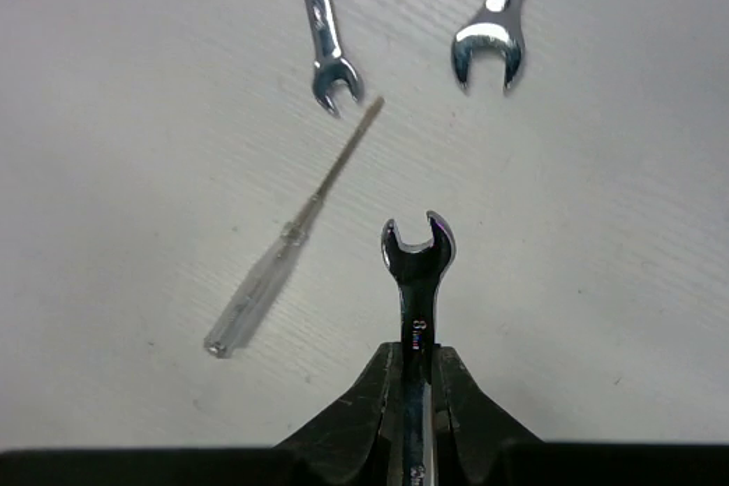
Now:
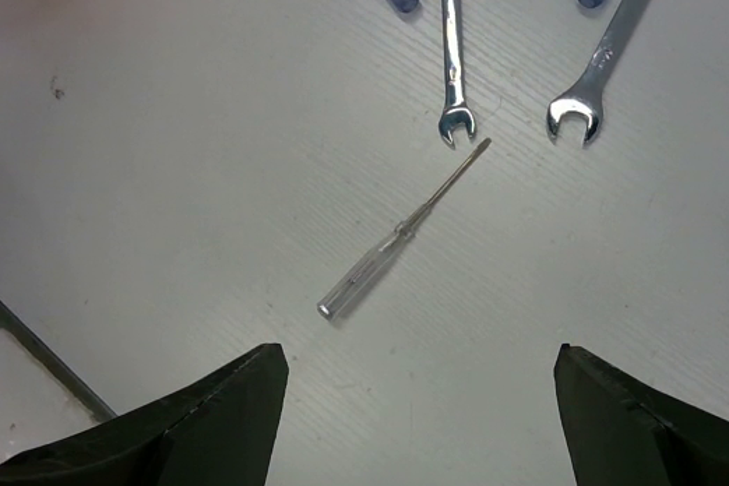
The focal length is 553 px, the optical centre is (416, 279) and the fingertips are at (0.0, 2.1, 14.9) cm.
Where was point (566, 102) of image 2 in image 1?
[476, 28]
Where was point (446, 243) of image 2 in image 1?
[349, 242]
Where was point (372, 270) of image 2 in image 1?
[263, 288]
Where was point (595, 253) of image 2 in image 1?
[536, 231]
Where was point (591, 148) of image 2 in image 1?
[514, 94]
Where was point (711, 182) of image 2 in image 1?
[671, 120]
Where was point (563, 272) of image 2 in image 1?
[499, 259]
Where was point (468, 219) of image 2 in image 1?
[372, 207]
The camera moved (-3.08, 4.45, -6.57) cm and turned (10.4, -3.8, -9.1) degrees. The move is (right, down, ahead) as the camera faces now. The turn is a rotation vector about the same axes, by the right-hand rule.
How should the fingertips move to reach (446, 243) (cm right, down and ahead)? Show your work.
Match in image 1: (349, 242)
Lens distortion: small
Corrected for the turn = (349, 242) rotated by (-10.4, 3.8, 9.1) degrees = (384, 335)
Parallax in y = 335 - 243 = 92 px
Pixels from centre = 335 - 279 = 56 px
Depth = (focal length * move down - pixels from centre * move ahead) / parallax = (553 * 4.45 - 56 * (-6.57)) / 92 = (2460.85 - (-367.92)) / 92 = 2828.77 / 92 = 30.7 cm
Right of the camera = (x - centre x) * depth / focal length = (446 - 416) * 30.7 / 553 = 1.7 cm
Down from the camera = (y - centre y) * depth / focal length = (243 - 279) * 30.7 / 553 = -2.0 cm
Offset = (right, down, depth) - fingertips = (1.7, -2.0, 30.7) - (0.0, 2.1, 14.9) = (1.7, -4.1, 15.8) cm
Is that point where the fingertips would close? no
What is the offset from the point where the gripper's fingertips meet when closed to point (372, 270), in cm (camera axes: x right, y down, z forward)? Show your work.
Match in image 1: (263, 288)
Lens distortion: small
Corrected for the turn = (263, 288) rotated by (-10.4, 3.8, 9.1) degrees = (292, 367)
Parallax in y = 367 - 270 = 97 px
Pixels from centre = 367 - 279 = 88 px
Depth = (focal length * move down - pixels from centre * move ahead) / parallax = (553 * 4.45 - 88 * (-6.57)) / 97 = (2460.85 - (-578.16)) / 97 = 3039.01 / 97 = 31.3 cm
Right of the camera = (x - centre x) * depth / focal length = (372 - 416) * 31.3 / 553 = -2.5 cm
Down from the camera = (y - centre y) * depth / focal length = (270 - 279) * 31.3 / 553 = -0.5 cm
Offset = (right, down, depth) - fingertips = (-2.5, -0.5, 31.3) - (0.0, 2.1, 14.9) = (-2.5, -2.6, 16.4) cm
Is that point where the fingertips would close? no
